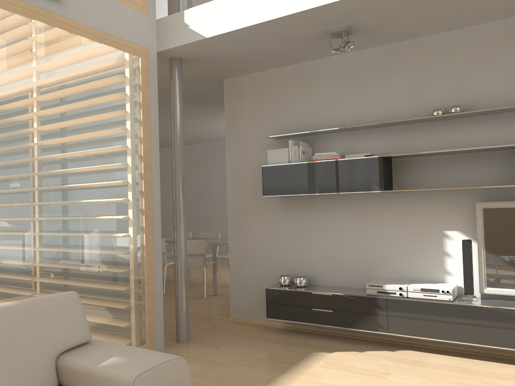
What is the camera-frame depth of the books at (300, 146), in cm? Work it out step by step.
Opposite edges: (301, 141), (302, 162)
Physical span across the line of sight ≈ 20.4 cm
Apparent span = √((302 - 301)² + (162 - 141)²) = 21 px
Focal length ≈ 450 px
Distance from the camera = focal length · physical span / apparent span = 450 · 20.4 / 21 = 437.1 cm
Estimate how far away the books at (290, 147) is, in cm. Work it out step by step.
Opposite edges: (291, 139), (289, 162)
Physical span across the line of sight ≈ 22.0 cm
Apparent span = √((291 - 289)² + (162 - 139)²) = 23 px
Distance from the camera = focal length · physical span / apparent span = 450 · 22.0 / 23 = 430.4 cm
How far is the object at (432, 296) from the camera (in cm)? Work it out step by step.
Opposite edges: (408, 296), (456, 295)
Physical span across the line of sight ≈ 40.7 cm
Apparent span = √((456 - 408)² + (296 - 295)²) = 48 px
Distance from the camera = focal length · physical span / apparent span = 450 · 40.7 / 48 = 381.6 cm
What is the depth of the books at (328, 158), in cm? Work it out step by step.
Opposite edges: (312, 158), (344, 158)
Physical span across the line of sight ≈ 30.2 cm
Apparent span = 344 - 312 = 32 px
Distance from the camera = focal length · physical span / apparent span = 450 · 30.2 / 32 = 424.7 cm
